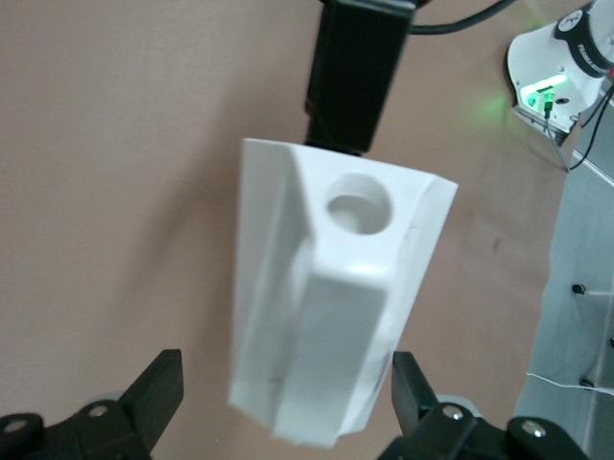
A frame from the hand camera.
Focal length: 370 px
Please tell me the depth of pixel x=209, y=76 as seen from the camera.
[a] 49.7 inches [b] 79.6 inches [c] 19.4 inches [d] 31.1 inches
c
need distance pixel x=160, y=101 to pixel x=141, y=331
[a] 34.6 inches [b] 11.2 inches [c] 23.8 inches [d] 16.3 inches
b
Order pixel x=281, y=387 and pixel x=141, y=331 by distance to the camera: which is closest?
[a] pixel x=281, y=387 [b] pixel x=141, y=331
a
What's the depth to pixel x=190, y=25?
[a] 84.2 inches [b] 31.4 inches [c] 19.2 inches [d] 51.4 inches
c
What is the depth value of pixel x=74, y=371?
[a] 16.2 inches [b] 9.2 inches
a
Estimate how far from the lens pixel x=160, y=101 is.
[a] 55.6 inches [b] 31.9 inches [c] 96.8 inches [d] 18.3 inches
d
